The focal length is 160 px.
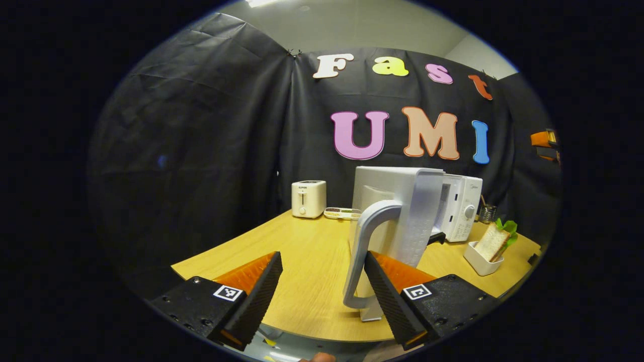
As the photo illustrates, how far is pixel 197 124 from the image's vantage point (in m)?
0.40

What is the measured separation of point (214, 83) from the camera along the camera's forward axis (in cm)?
40.0

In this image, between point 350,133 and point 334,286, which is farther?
point 350,133

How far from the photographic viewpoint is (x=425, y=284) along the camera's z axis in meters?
0.06

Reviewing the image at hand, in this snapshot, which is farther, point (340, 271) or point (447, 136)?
point (447, 136)

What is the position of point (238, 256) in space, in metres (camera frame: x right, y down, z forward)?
(-0.202, 0.196, 0.313)

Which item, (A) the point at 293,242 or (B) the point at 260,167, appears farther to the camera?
(B) the point at 260,167

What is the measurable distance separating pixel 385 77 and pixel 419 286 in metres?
1.05

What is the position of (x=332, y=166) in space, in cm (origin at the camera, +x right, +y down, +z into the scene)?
(5.4, -10.9, 84.9)

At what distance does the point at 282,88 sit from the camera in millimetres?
831

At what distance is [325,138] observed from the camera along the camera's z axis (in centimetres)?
84.6

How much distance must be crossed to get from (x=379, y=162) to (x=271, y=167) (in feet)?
1.86

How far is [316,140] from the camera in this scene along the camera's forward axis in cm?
86.3

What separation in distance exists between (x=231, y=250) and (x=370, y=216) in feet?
1.25

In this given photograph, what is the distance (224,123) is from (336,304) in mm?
716

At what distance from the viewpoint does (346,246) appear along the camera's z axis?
42.0cm

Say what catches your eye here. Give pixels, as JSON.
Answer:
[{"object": "white tray", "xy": [478, 261]}]

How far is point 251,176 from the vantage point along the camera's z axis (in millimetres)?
712
